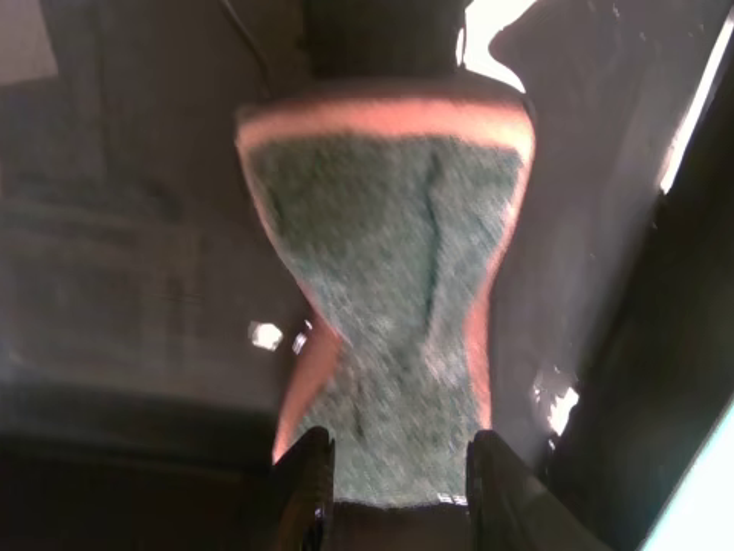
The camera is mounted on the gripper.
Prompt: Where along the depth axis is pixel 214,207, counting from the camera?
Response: 0.115m

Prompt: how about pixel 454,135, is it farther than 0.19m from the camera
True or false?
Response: false

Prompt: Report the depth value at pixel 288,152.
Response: 0.088m

